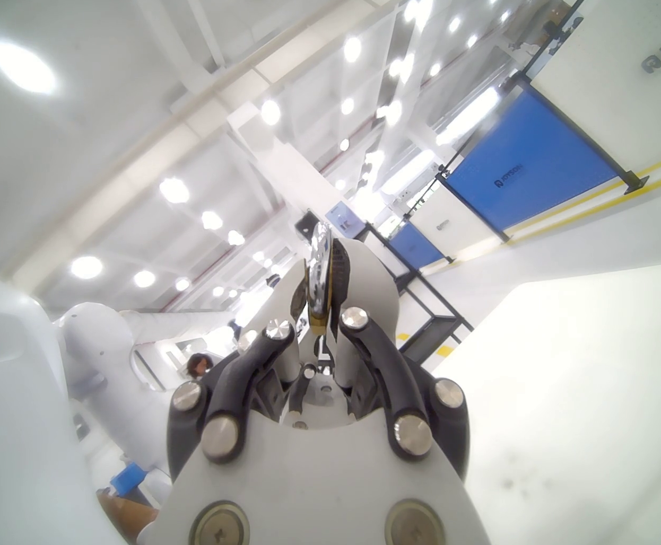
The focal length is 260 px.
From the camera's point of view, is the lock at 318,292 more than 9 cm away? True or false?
true

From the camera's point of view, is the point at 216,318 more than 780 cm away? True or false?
false

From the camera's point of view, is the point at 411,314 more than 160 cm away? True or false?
true

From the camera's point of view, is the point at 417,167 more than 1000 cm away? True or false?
false

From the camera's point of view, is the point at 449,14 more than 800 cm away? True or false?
false

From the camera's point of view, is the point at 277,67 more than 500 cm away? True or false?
false

